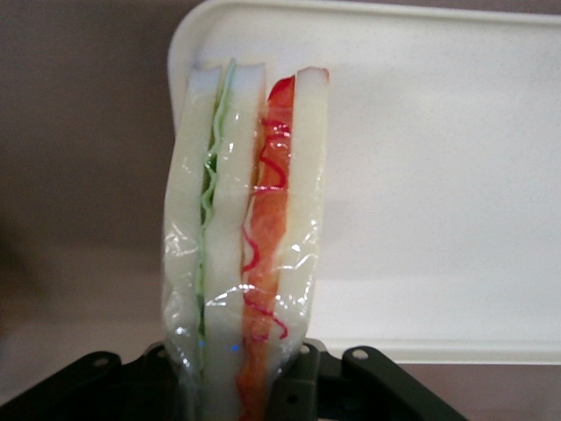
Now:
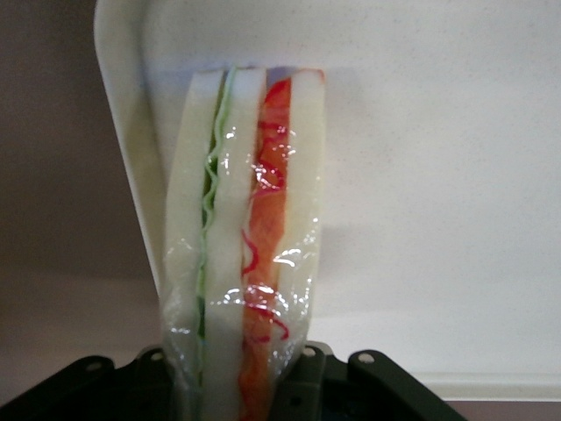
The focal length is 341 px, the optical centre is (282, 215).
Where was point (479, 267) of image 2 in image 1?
[451, 241]
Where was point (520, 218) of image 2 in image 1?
[480, 200]
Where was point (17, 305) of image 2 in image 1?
[70, 275]
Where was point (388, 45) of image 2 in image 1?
[374, 66]
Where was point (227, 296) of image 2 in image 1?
moved
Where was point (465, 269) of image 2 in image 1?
[439, 243]
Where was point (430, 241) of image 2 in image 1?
[410, 219]
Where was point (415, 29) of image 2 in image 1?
[393, 55]
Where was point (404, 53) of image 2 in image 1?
[386, 72]
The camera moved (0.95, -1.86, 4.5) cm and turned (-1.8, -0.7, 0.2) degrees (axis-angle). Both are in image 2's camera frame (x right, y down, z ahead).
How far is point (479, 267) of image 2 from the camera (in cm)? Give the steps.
In image 1: (451, 241)
Lens distortion: small
Without the rotation = (451, 241) rotated by (1.8, 0.7, -0.2) degrees = (456, 230)
Shift in y = 230 − 267 = -37 px
Pixels from centre = 230 − 215 = 15 px
Depth = (focal length × move down − pixels from centre × move ahead) / shift = (341 × (-1.86) − 15 × 4.5) / (-37) = (-634.26 − 67.5) / (-37) = -701.76 / (-37) = 19.0 cm
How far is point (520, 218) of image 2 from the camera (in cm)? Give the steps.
In image 1: (480, 200)
Lens distortion: small
Without the rotation = (480, 200) rotated by (1.8, 0.7, -0.2) degrees = (486, 188)
Shift in x = 486 − 520 = -34 px
Pixels from centre = 486 − 282 = 204 px
Depth = (focal length × move right − pixels from centre × move ahead) / shift = (341 × 0.95 − 204 × 4.5) / (-34) = (323.95 − 918) / (-34) = -594.05 / (-34) = 17.5 cm
